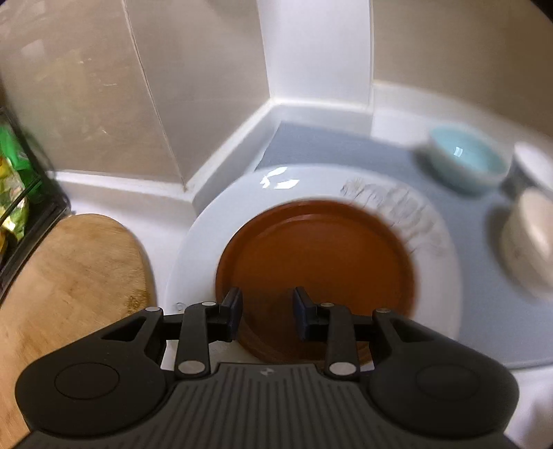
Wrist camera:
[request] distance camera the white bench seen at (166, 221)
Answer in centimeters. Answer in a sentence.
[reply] The depth of the white bench seen at (166, 221) is 25.4 centimeters.
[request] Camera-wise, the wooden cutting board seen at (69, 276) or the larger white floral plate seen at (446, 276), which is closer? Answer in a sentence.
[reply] Of the wooden cutting board seen at (69, 276) and the larger white floral plate seen at (446, 276), the one in front from the camera's view is the larger white floral plate.
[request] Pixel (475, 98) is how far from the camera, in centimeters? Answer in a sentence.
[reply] The range from the camera to pixel (475, 98) is 31.9 centimeters.
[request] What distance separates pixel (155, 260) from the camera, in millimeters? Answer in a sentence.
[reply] From where the picture was taken, pixel (155, 260) is about 243 millimeters away.
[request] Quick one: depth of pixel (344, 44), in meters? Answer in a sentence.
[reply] Pixel (344, 44) lies at roughly 0.255 meters from the camera.
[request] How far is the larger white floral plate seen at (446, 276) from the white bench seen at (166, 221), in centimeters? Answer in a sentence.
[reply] Going straight from the larger white floral plate seen at (446, 276) to the white bench seen at (166, 221) covers 25.9 centimeters.
